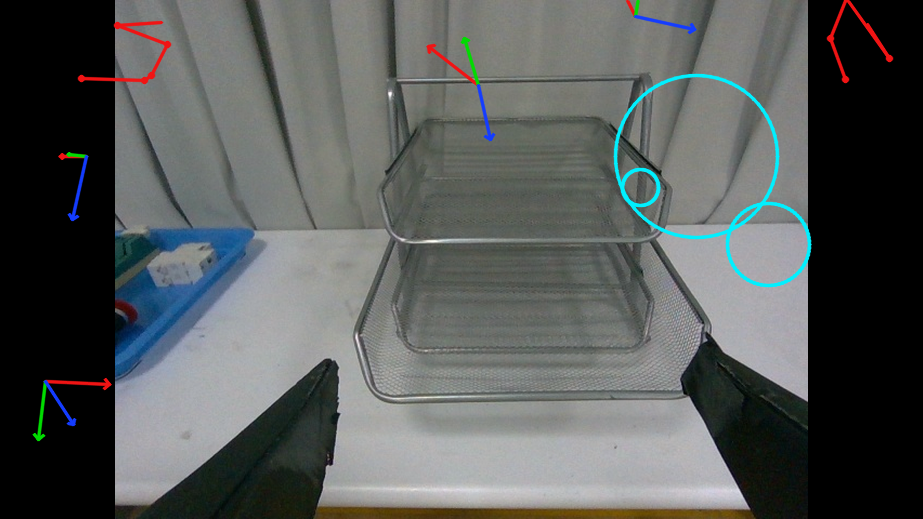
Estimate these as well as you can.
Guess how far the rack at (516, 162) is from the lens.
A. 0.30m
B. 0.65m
B
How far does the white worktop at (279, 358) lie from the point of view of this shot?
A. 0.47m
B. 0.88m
A
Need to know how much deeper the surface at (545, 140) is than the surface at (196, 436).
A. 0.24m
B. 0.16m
A
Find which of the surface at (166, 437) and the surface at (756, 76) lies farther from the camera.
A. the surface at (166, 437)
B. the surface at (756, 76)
B
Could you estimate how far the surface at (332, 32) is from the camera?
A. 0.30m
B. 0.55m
B
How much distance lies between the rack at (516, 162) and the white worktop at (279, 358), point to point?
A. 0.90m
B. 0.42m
B
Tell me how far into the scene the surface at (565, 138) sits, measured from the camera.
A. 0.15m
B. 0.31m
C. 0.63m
C
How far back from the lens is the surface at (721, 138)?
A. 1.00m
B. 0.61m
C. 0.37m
B
